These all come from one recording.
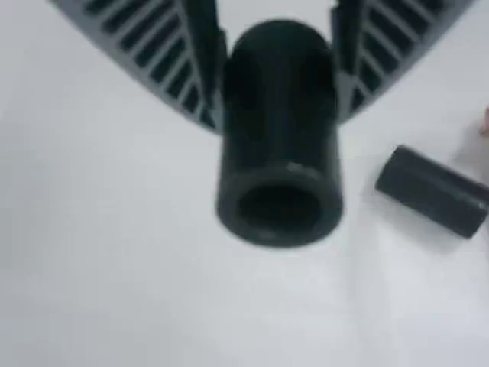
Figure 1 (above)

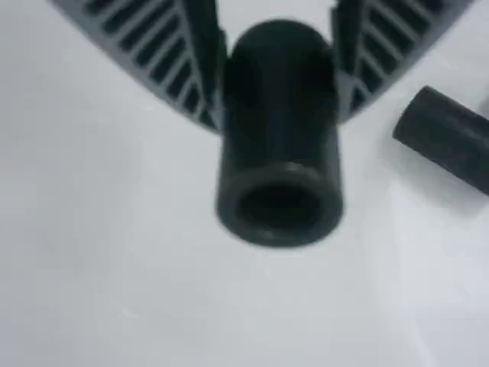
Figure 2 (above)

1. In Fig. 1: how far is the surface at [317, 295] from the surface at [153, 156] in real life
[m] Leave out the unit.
0.159
